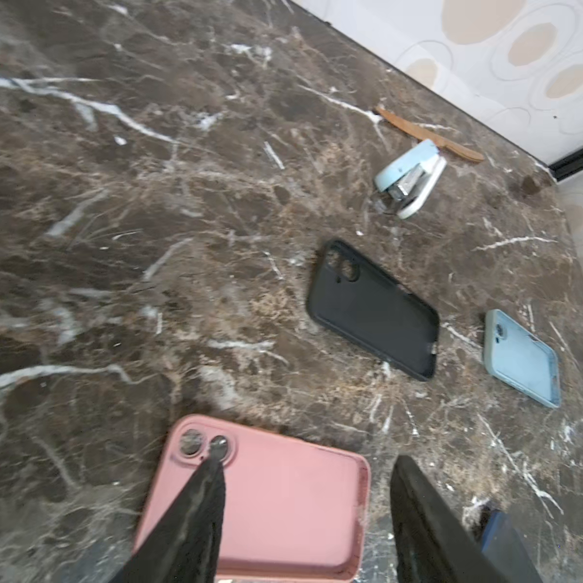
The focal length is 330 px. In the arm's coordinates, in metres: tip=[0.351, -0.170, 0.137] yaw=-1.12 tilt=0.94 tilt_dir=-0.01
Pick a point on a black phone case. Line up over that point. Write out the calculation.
Black phone case: pixel (373, 307)
Where the gripper would land: (191, 448)
Gap right in the picture ≈ 0.149 m
Gap up in the picture ≈ 0.102 m
Picture right, in the arm's axes = (cos(yaw), sin(yaw)) = (cos(-1.12), sin(-1.12)) = (0.436, -0.900)
Picture up, in the arm's axes = (-sin(yaw), cos(yaw)) = (0.900, 0.436)
Move = gap right × picture right + gap up × picture up = 0.149 × (0.436, -0.900) + 0.102 × (0.900, 0.436) = (0.157, -0.090) m
New position = tip + move = (0.351, -0.170) + (0.157, -0.090) = (0.508, -0.260) m
Distance to move = √(0.157² + (-0.090)²) = 0.181 m
Lined up before moving (within 0.02 m)? 0.181 ≥ 0.02, so no
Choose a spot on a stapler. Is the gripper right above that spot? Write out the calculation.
Stapler: pixel (411, 176)
Where the gripper would land: (191, 448)
Gap right in the picture ≈ 0.196 m
Gap up in the picture ≈ 0.240 m
Picture right, in the arm's axes = (cos(yaw), sin(yaw)) = (cos(-1.12), sin(-1.12)) = (0.436, -0.900)
Picture up, in the arm's axes = (-sin(yaw), cos(yaw)) = (0.900, 0.436)
Move = gap right × picture right + gap up × picture up = 0.196 × (0.436, -0.900) + 0.240 × (0.900, 0.436) = (0.301, -0.072) m
New position = tip + move = (0.351, -0.170) + (0.301, -0.072) = (0.652, -0.242) m
Distance to move = √(0.301² + (-0.072)²) = 0.309 m
Lined up (within 0.02 m)? 0.309 ≥ 0.02, so no
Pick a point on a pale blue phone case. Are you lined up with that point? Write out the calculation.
Pale blue phone case: pixel (522, 358)
Where the gripper would land: (191, 448)
Gap right in the picture ≈ 0.396 m
Gap up in the picture ≈ 0.077 m
Picture right, in the arm's axes = (cos(yaw), sin(yaw)) = (cos(-1.12), sin(-1.12)) = (0.436, -0.900)
Picture up, in the arm's axes = (-sin(yaw), cos(yaw)) = (0.900, 0.436)
Move = gap right × picture right + gap up × picture up = 0.396 × (0.436, -0.900) + 0.077 × (0.900, 0.436) = (0.242, -0.323) m
New position = tip + move = (0.351, -0.170) + (0.242, -0.323) = (0.593, -0.493) m
Distance to move = √(0.242² + (-0.323)²) = 0.404 m
Lined up (within 0.02 m)? 0.404 ≥ 0.02, so no
